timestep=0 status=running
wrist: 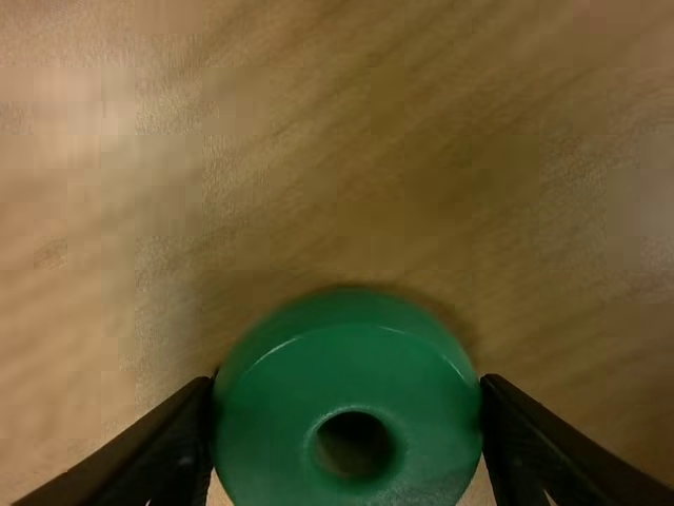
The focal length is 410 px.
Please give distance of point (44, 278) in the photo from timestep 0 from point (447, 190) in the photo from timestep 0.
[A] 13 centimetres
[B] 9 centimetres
[B] 9 centimetres
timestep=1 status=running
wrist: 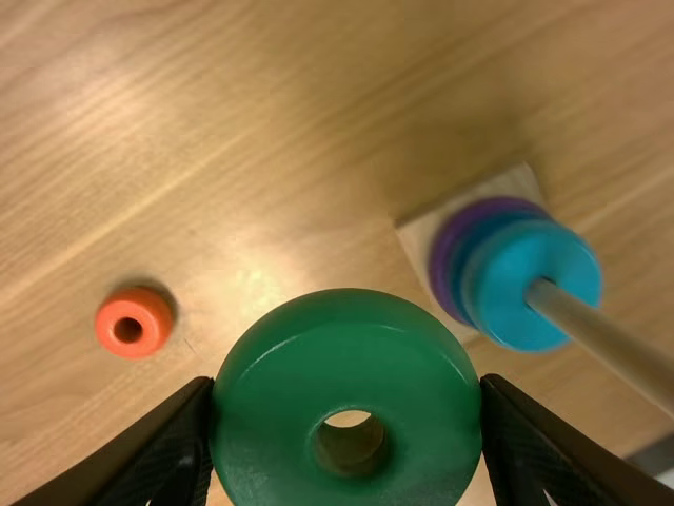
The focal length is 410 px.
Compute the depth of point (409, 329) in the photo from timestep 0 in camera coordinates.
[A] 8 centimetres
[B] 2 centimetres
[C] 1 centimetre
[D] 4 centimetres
[A] 8 centimetres
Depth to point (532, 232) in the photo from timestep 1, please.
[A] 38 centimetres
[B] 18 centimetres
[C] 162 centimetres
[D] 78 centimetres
[B] 18 centimetres
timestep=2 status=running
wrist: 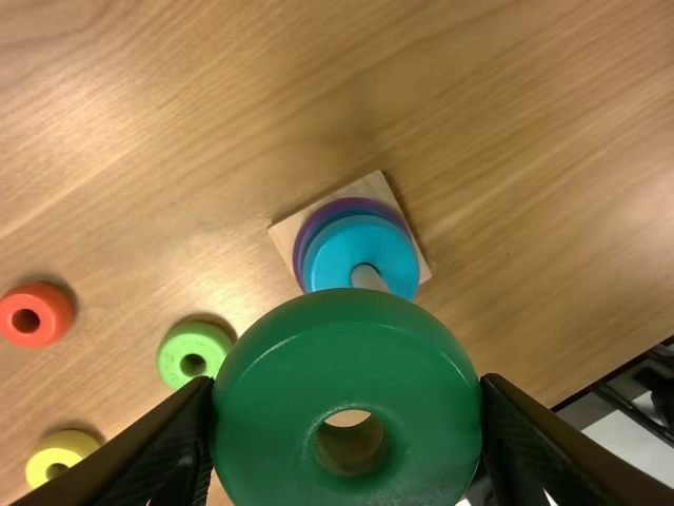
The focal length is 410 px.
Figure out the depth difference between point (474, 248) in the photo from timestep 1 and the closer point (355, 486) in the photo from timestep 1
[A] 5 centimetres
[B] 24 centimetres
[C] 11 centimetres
[C] 11 centimetres
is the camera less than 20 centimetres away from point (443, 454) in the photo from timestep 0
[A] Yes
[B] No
[A] Yes
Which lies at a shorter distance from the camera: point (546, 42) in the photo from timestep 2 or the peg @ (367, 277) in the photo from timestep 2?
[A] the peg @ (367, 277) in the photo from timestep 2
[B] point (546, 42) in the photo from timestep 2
[A] the peg @ (367, 277) in the photo from timestep 2
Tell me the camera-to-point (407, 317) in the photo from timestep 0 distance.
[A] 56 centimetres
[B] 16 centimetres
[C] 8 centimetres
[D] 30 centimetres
[C] 8 centimetres
